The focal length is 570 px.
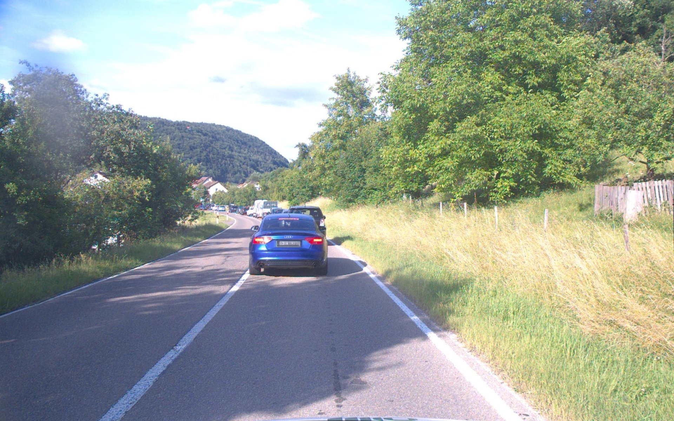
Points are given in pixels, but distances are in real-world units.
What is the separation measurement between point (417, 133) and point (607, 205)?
1567cm

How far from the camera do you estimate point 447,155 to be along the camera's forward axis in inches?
1068

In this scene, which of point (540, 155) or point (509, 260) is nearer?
point (509, 260)

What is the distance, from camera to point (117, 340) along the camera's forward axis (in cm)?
661

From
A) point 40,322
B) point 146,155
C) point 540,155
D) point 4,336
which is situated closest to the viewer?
point 4,336

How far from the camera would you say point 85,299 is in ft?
31.5

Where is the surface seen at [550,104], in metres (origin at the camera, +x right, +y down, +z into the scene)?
(8.47, -4.00, 23.06)

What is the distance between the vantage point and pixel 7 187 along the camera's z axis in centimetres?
1265

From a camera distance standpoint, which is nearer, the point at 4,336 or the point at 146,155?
the point at 4,336

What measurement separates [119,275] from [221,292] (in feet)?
13.1

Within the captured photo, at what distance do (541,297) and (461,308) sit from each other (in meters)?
1.65

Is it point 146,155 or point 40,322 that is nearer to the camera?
point 40,322

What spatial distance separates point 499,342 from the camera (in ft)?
20.7

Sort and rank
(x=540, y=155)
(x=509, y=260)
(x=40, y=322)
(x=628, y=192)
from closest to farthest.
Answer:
(x=40, y=322) < (x=509, y=260) < (x=628, y=192) < (x=540, y=155)

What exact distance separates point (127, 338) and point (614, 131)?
1425 cm

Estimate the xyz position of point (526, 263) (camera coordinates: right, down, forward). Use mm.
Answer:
(3259, 960, 10060)

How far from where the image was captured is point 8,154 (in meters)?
13.4

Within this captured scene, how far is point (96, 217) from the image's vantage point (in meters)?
19.1

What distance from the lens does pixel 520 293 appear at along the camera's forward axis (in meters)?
8.84

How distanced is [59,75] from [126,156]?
7.19 meters

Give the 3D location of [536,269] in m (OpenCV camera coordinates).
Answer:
(3.20, 0.98, 9.35)

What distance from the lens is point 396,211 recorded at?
113 ft

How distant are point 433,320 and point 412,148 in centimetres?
1938
